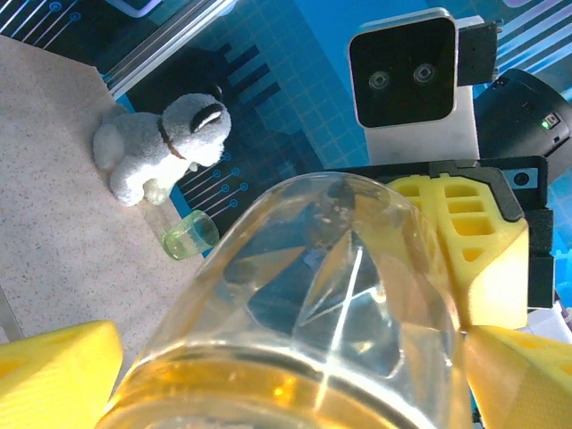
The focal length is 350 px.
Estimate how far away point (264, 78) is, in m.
0.70
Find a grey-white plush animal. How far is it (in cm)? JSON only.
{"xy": [147, 151], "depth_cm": 55.0}
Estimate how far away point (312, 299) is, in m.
0.07
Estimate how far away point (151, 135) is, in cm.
55.2
